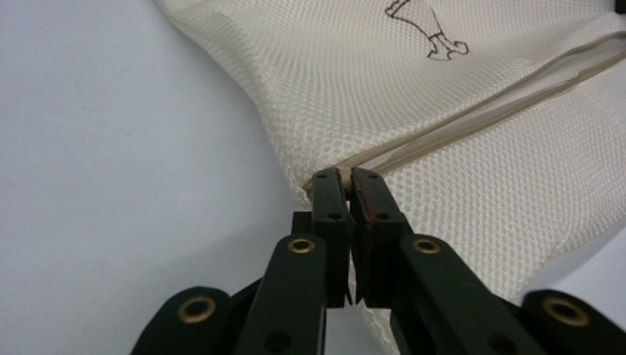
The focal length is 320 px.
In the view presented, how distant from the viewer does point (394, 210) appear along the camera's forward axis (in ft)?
0.274

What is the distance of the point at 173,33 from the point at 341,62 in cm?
13.2

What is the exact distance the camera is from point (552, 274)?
18.5 cm

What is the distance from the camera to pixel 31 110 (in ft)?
0.618

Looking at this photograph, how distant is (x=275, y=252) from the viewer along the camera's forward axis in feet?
0.230

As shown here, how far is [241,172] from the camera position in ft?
0.610

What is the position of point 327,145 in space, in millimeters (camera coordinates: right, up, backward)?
(7, 16, -164)

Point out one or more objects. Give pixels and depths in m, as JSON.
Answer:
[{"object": "zipper", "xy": [473, 117], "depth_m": 0.214}]

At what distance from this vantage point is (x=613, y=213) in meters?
0.206

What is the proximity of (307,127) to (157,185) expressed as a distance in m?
0.088

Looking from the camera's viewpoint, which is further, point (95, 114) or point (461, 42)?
point (461, 42)

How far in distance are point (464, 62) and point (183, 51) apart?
0.215 m

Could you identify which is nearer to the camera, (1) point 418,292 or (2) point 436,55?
(1) point 418,292

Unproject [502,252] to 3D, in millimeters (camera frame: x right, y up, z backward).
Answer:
(101, -40, -169)

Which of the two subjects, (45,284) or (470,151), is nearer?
(45,284)

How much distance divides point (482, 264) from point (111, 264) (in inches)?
7.15

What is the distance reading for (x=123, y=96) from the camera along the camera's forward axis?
20.4cm

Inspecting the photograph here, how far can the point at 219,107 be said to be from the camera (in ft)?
0.690
